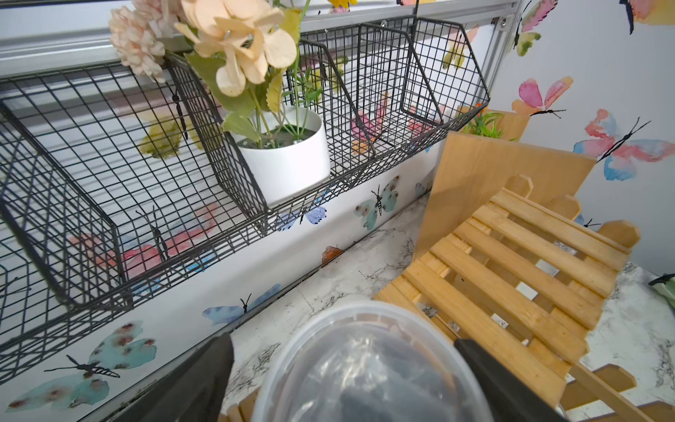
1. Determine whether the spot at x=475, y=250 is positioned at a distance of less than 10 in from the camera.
yes
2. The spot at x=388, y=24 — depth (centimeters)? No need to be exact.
34 cm
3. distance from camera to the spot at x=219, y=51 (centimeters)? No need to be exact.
12 cm
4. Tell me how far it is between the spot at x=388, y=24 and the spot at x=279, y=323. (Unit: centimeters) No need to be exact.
49 cm
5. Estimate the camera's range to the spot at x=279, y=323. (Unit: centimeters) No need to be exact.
43 cm
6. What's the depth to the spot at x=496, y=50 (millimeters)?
600 mm
